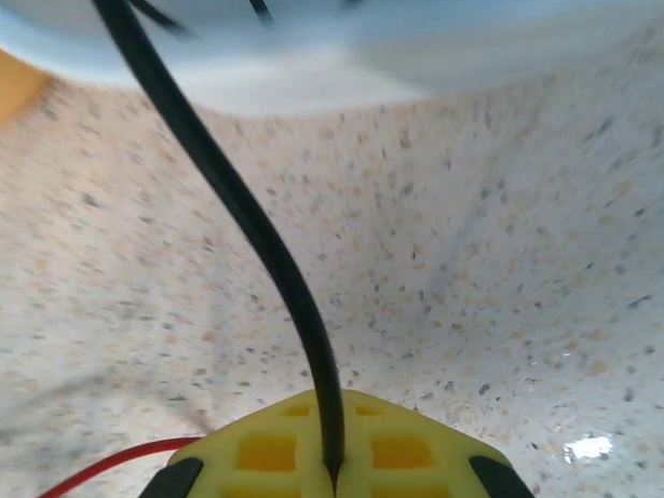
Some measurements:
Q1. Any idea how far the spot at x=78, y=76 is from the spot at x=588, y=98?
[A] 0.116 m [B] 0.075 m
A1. [A] 0.116 m

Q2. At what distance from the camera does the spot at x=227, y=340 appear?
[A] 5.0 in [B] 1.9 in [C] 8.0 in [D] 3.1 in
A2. [A] 5.0 in

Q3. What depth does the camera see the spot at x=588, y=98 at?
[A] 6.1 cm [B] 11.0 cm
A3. [B] 11.0 cm

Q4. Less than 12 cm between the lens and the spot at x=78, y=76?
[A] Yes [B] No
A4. [A] Yes

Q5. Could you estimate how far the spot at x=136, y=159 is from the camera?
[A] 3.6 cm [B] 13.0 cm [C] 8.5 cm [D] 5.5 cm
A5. [B] 13.0 cm

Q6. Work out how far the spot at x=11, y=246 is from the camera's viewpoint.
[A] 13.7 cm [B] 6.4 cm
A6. [A] 13.7 cm

